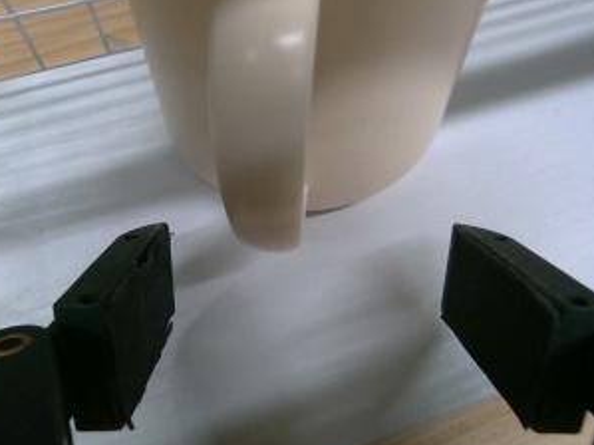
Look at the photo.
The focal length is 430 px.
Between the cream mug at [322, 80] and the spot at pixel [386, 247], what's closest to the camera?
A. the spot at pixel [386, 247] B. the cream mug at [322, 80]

B. the cream mug at [322, 80]

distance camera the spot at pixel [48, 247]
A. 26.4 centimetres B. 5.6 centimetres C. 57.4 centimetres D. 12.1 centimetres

D. 12.1 centimetres

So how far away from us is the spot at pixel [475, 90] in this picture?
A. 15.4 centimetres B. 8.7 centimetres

A. 15.4 centimetres

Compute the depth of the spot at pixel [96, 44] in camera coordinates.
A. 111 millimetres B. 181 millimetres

B. 181 millimetres

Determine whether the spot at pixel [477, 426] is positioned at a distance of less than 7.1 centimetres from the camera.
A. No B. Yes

A. No

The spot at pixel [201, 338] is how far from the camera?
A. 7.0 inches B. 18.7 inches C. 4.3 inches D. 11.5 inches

C. 4.3 inches

